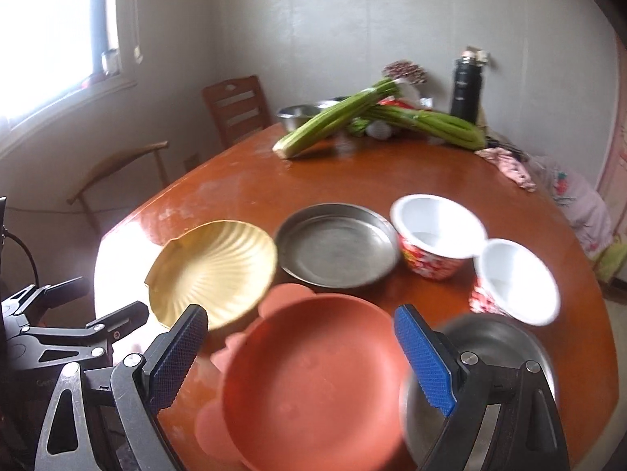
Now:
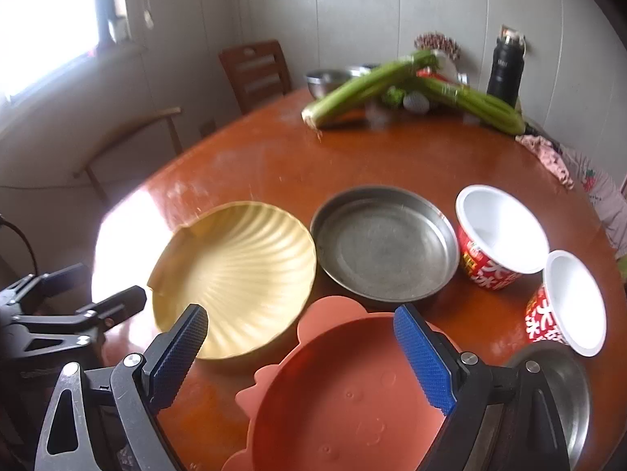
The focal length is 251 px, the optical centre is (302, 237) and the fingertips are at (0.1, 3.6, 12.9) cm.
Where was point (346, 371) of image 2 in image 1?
[302, 343]
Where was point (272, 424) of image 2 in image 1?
[240, 381]
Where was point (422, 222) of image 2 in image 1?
[369, 229]
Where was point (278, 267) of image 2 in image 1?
[247, 269]
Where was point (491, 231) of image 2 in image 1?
[430, 230]
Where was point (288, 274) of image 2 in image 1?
[255, 273]
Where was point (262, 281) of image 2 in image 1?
[235, 279]
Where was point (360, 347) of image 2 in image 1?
[312, 323]
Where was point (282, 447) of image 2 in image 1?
[249, 404]
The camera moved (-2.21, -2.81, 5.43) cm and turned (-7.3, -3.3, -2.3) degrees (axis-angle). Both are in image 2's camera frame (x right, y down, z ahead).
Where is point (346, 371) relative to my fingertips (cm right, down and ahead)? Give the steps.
Same point in image 1: (302, 343)
Lens distortion: too large to triangulate
Depth by eye ≈ 15.0 cm
Right of the camera ≈ 2.9 cm
Down from the camera ≈ 9.0 cm
From the fingertips = (right, down, depth) - fingertips = (2.9, 9.0, 15.0) - (0.1, 3.6, 12.9) = (2.8, 5.4, 2.1) cm
If I closed now, would that point be between the fingertips? no
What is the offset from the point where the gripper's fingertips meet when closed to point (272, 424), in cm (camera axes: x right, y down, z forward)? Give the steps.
Same point in image 1: (240, 381)
Lens distortion: too large to triangulate
Depth by eye ≈ 11.8 cm
Right of the camera ≈ -1.8 cm
Down from the camera ≈ 11.1 cm
From the fingertips = (right, down, depth) - fingertips = (-1.8, 11.1, 11.8) - (0.1, 3.6, 12.9) = (-1.9, 7.5, -1.1) cm
If I closed now, would that point be between the fingertips? no
